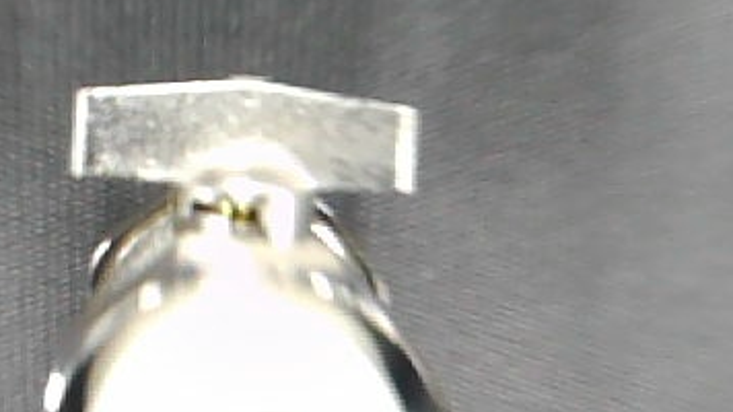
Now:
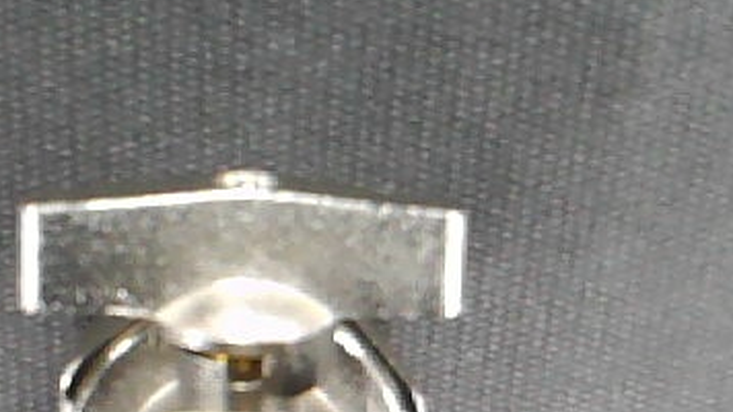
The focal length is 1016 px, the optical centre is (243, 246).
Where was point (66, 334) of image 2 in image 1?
[86, 250]
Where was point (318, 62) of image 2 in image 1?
[295, 23]
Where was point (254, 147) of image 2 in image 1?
hidden
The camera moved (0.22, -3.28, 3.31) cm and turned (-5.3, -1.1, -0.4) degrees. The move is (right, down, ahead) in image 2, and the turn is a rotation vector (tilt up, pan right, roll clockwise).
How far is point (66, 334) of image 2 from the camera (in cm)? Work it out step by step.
In image 1: (86, 250)
Lens distortion: small
With the camera's turn undone = (86, 250) rotated by (5.3, 1.1, 0.4) degrees = (106, 155)
Disparity in y = 155 - 334 = -179 px
Pixels from centre = 155 - 246 = -91 px
Depth = (focal length × move down - pixels from centre × move ahead) / disparity = (1016 × (-3.28) - (-91) × 3.31) / (-179) = (-3332.48 - (-301.21)) / (-179) = -3031.27 / (-179) = 16.9 cm
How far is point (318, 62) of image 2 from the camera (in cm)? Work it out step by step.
In image 1: (295, 23)
Lens distortion: small
With the camera's turn undone = (295, 23) rotated by (5.3, 1.1, 0.4) degrees = (318, -78)
Disparity in y = -78 - 62 = -140 px
Pixels from centre = -78 - 246 = -324 px
Depth = (focal length × move down - pixels from centre × move ahead) / disparity = (1016 × (-3.28) - (-324) × 3.31) / (-140) = (-3332.48 - (-1072.44)) / (-140) = -2260.04 / (-140) = 16.1 cm
